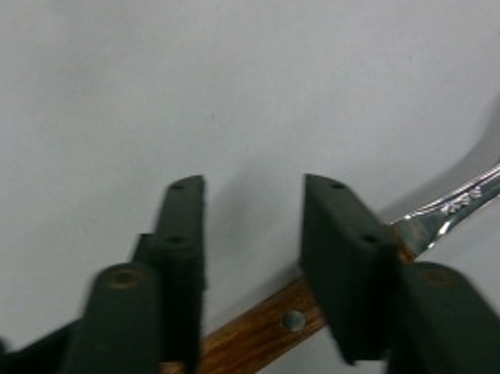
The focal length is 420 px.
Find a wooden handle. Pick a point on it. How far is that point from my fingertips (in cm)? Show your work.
Where the fingertips would meet: pixel (255, 209), depth ~ 11.4 cm
Wooden handle: pixel (250, 341), depth ~ 12.6 cm
Ahead = object depth - fingertip depth = 12.6 - 11.4 = 1.2 cm
Right of the fingertips ~ -0.1 cm
Down from the fingertips ~ 4.0 cm
Straight-line distance = sqrt(ahead**2 + right**2 + down**2) = sqrt(1.2**2 + (-0.1)**2 + 4.0**2) = 4.2 cm
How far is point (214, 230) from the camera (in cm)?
12.8
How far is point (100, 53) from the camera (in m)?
0.129
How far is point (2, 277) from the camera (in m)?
0.131
